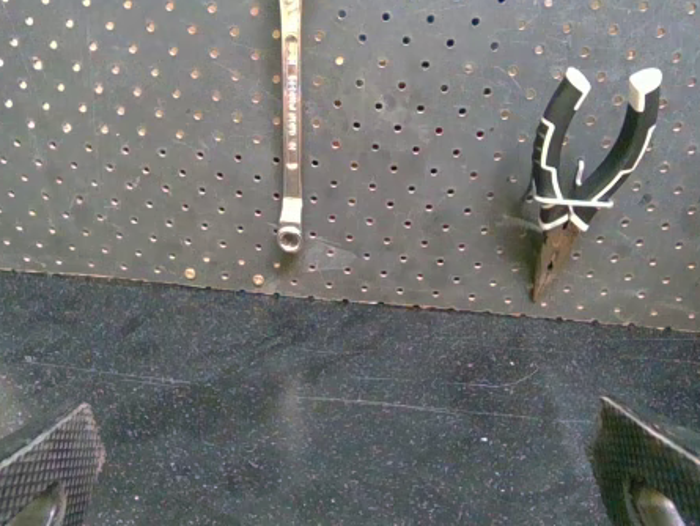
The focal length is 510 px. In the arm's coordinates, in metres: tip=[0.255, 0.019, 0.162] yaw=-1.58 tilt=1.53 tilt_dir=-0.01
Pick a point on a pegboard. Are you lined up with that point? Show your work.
Pegboard: pixel (79, 71)
Where the gripper would land if lowered straight down: below the picture
Error right in the picture ≈ -0.183 m
Error up in the picture ≈ 0.263 m
Picture right, in the arm's axes = (cos(yaw), sin(yaw)) = (cos(-1.58), sin(-1.58)) = (-0.009, -1.000)
Picture up, in the arm's axes = (-sin(yaw), cos(yaw)) = (1.000, -0.009)
Move = error right · picture right + error up · picture up = -0.183 · (-0.009, -1.000) + 0.263 · (1.000, -0.009) = (0.265, 0.181) m
Target = tip + move = (0.255, 0.019) + (0.265, 0.181) = (0.520, 0.200) m
Distance to move = √(0.265² + 0.181²) = 0.321 m
Lined up (within 0.02 m)? 0.321 ≥ 0.02, so no
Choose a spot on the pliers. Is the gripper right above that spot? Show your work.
Pliers: pixel (568, 210)
Where the gripper would land if lowered straight down: below the picture
Error right in the picture ≈ 0.129 m
Error up in the picture ≈ 0.216 m
Picture right, in the arm's axes = (cos(yaw), sin(yaw)) = (cos(-1.58), sin(-1.58)) = (-0.009, -1.000)
Picture up, in the arm's axes = (-sin(yaw), cos(yaw)) = (1.000, -0.009)
Move = error right · picture right + error up · picture up = 0.129 · (-0.009, -1.000) + 0.216 · (1.000, -0.009) = (0.215, -0.131) m
Target = tip + move = (0.255, 0.019) + (0.215, -0.131) = (0.470, -0.112) m
Distance to move = √(0.215² + (-0.131)²) = 0.252 m
Lined up (within 0.02 m)? 0.252 ≥ 0.02, so no
